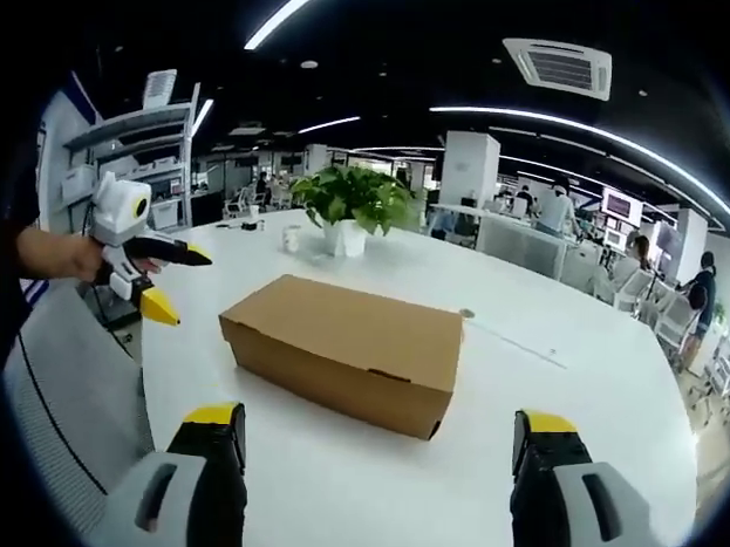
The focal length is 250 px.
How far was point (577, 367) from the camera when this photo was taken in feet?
1.047

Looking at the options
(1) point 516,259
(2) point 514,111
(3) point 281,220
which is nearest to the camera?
(1) point 516,259

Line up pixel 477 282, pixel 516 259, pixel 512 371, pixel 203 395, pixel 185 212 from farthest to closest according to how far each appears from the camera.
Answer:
pixel 185 212 > pixel 516 259 > pixel 477 282 > pixel 512 371 > pixel 203 395

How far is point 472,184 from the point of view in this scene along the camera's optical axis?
501.0 centimetres

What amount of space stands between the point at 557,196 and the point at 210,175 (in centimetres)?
731.6

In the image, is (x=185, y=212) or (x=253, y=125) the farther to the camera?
(x=253, y=125)

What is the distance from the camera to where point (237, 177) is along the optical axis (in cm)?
583.5

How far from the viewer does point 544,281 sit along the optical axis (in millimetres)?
758

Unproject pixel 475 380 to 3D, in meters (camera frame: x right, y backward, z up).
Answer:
(0.164, -0.318, -0.157)

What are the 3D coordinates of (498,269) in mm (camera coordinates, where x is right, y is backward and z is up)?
(493, -824, 20)

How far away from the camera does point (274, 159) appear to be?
609.8cm

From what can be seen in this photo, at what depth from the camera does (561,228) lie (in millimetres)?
2083

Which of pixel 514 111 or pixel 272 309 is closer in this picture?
pixel 272 309

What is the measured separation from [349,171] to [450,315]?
0.524m

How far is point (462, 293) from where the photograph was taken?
60.7 cm

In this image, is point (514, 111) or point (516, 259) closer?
point (516, 259)

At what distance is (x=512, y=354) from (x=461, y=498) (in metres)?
0.290

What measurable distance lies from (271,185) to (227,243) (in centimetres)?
590.6

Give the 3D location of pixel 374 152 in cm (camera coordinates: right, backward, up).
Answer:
(20.7, -588.7, 314.4)

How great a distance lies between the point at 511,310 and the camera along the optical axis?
527mm

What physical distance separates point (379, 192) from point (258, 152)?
22.545 feet

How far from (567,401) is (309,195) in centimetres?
81.7

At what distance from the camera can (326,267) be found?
70.8cm
